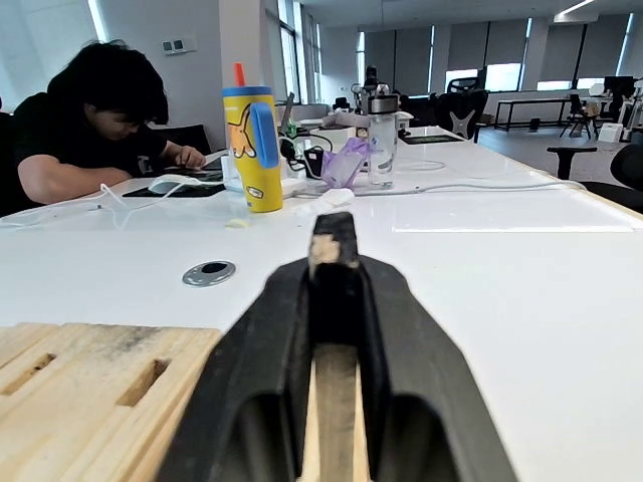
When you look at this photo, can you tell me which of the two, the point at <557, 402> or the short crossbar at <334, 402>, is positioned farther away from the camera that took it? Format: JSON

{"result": "point at <557, 402>"}

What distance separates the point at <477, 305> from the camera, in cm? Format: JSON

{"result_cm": 25.9}

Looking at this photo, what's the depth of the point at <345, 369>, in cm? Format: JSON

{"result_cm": 8.3}

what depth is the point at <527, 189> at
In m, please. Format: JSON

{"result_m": 0.552}

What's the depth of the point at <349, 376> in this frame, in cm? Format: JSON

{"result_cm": 8.3}

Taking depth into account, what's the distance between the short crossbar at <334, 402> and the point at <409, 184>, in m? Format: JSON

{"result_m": 0.618}

